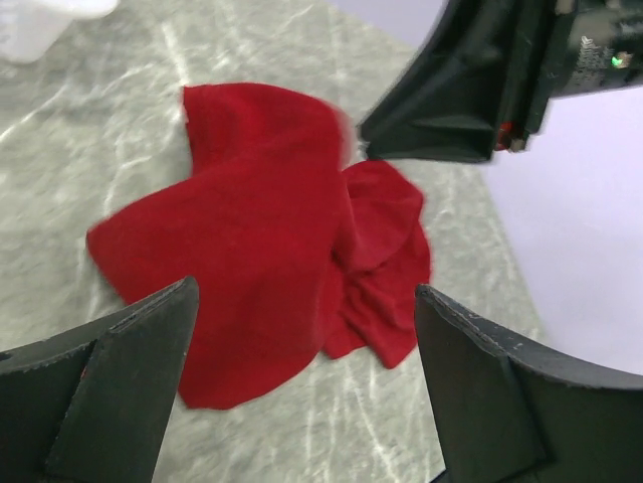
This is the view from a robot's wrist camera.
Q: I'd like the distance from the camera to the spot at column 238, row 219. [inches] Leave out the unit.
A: 11.0
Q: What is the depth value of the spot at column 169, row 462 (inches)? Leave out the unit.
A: 10.7
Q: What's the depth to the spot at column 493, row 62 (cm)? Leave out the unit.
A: 20.4
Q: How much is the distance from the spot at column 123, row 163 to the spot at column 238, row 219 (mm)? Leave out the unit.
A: 129
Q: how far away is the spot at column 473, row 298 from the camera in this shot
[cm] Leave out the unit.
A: 61.8
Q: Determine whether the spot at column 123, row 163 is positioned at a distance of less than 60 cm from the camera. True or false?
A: true
